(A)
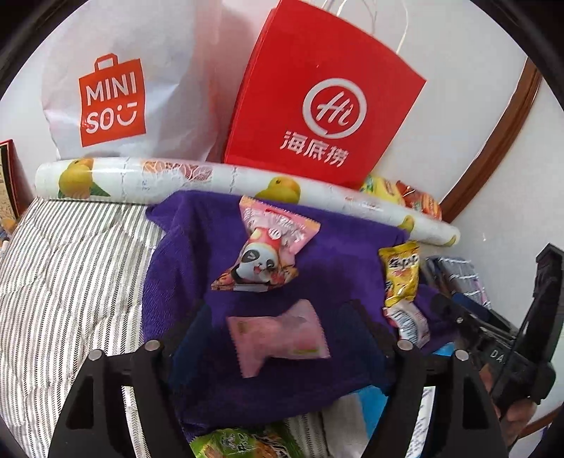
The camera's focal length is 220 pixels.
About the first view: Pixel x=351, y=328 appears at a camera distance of 9.5 cm.
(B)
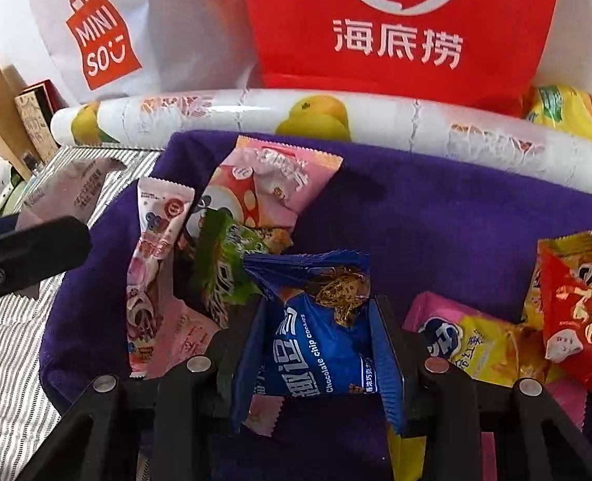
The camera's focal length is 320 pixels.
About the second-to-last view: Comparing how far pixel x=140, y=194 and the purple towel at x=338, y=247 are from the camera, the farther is the purple towel at x=338, y=247.
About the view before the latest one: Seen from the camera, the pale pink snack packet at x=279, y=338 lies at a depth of 14.9 cm.
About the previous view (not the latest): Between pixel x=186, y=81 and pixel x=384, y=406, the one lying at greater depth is pixel x=186, y=81.
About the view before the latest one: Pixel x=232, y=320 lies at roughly 16.0 cm from the camera.
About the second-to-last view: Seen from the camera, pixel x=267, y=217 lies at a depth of 19.1 cm.
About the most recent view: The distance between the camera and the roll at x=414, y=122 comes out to 18.5 cm.
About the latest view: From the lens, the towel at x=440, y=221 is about 19.8 cm away.
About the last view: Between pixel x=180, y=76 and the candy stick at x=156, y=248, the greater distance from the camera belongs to pixel x=180, y=76.
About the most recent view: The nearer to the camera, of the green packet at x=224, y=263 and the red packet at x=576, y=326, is the red packet.
